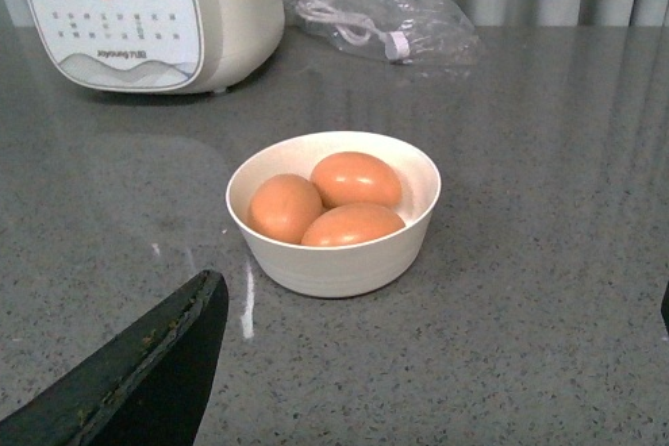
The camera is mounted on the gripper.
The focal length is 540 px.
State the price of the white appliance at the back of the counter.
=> Can't tell from the photo
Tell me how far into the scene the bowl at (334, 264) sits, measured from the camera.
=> Roughly 258 mm from the viewpoint.
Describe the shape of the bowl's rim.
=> Round
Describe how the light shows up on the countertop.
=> As soft, pale reflections
